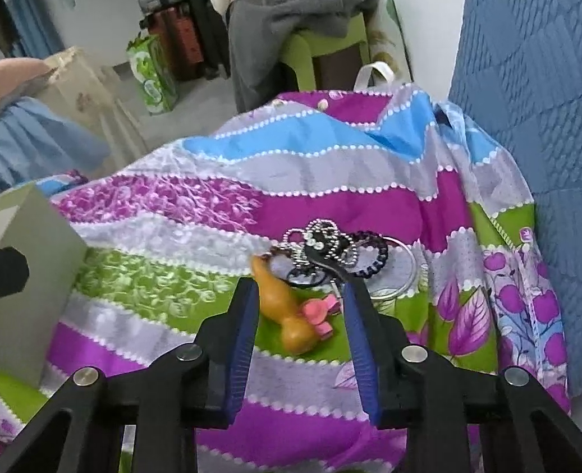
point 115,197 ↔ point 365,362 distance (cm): 39
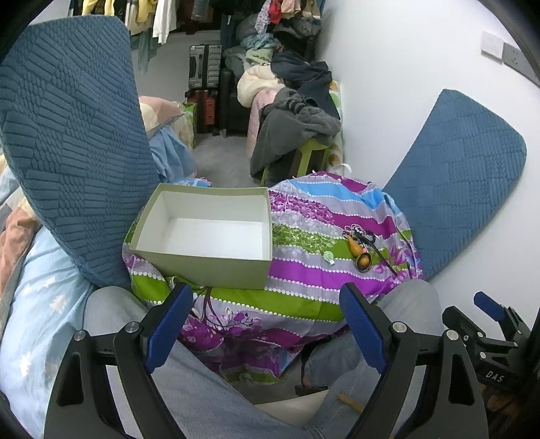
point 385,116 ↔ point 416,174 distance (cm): 33
